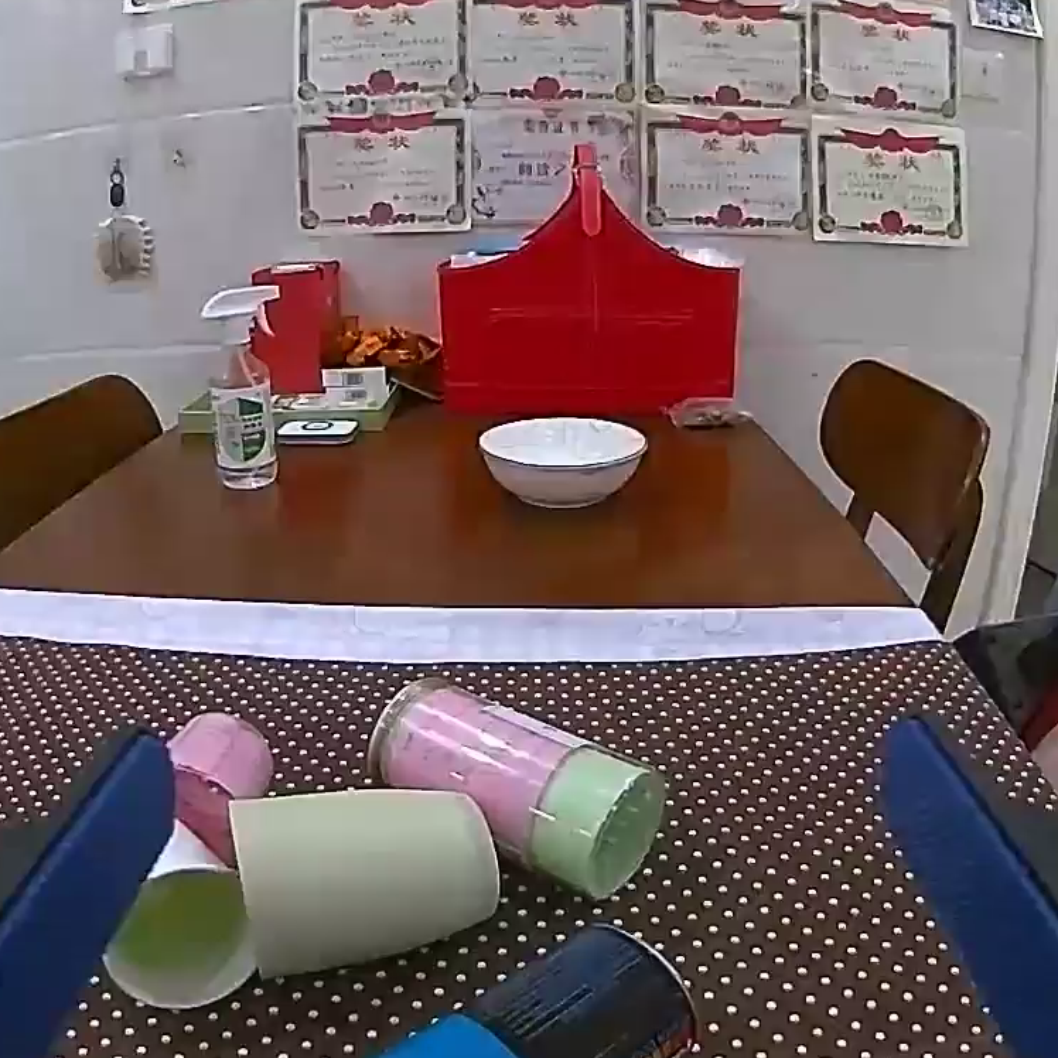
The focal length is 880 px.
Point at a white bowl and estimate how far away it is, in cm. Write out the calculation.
Position in the image: (574, 471)
Edge pixels: (485, 462), (640, 462)
Size in the image = 640 - 485 = 155 px
Physical size ~ 14.9 cm
Depth = focal length * physical size / size in the image = 880 * 14.9 / 155 = 84.6 cm
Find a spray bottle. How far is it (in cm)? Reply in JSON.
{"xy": [243, 382], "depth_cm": 90.5}
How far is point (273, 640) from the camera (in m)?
0.609
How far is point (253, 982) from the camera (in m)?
0.319
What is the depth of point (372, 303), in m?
1.373
